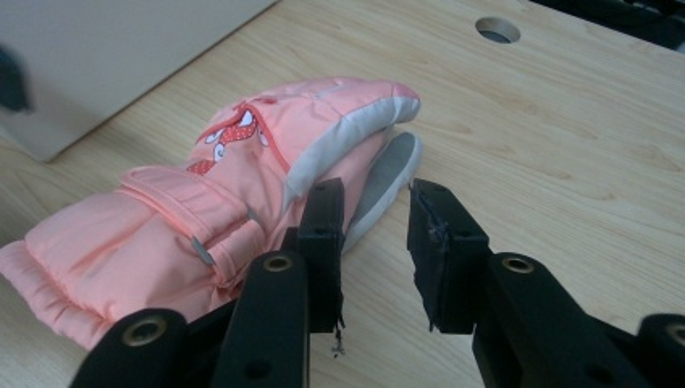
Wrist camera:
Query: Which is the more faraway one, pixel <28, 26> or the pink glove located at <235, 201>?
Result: Pixel <28, 26>
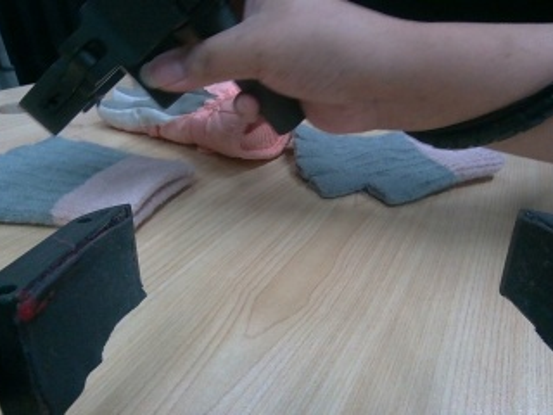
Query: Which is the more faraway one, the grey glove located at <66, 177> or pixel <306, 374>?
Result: The grey glove located at <66, 177>
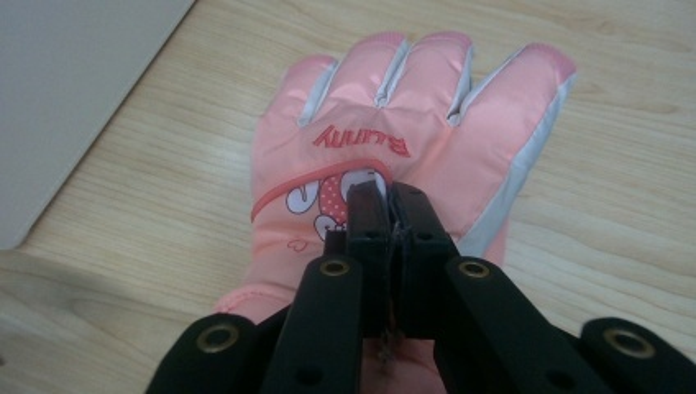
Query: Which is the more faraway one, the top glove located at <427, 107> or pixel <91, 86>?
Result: Pixel <91, 86>
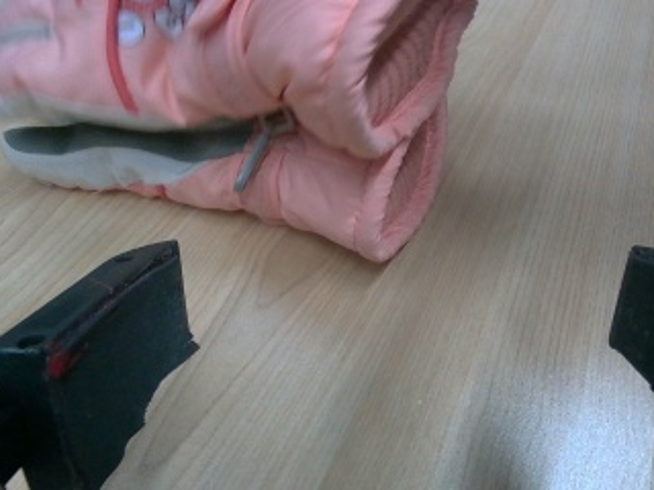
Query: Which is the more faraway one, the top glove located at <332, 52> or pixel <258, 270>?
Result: Pixel <258, 270>
